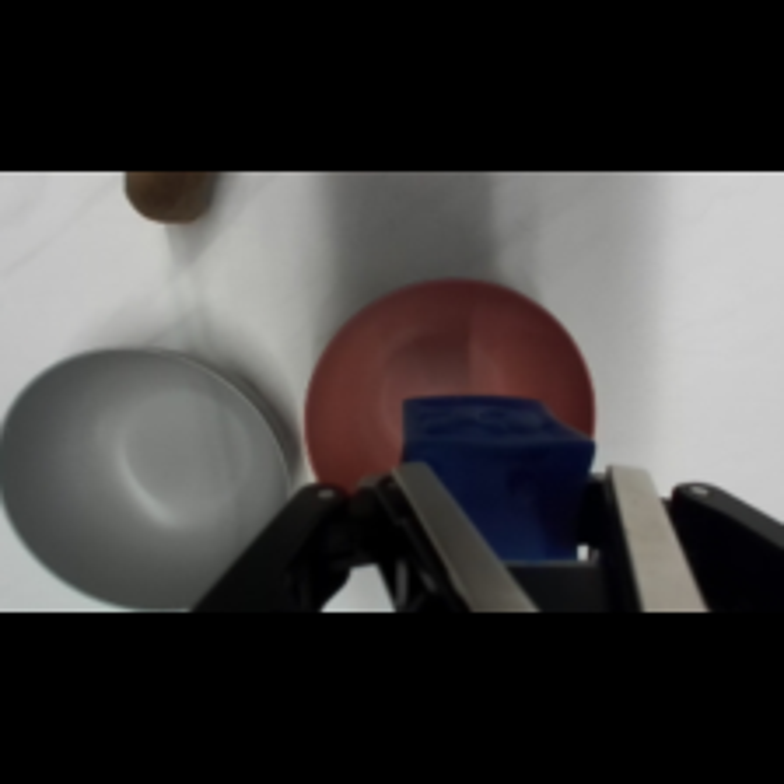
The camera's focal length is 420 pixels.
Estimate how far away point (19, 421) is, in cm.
25.0
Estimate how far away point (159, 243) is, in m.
0.279
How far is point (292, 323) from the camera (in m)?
0.294
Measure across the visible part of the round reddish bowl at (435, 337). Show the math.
Actual size ≈ 15.9 cm
Edges: (309, 404), (575, 344)
Size in pixels = √((575 - 309)² + (404 - 344)²) = 273 px
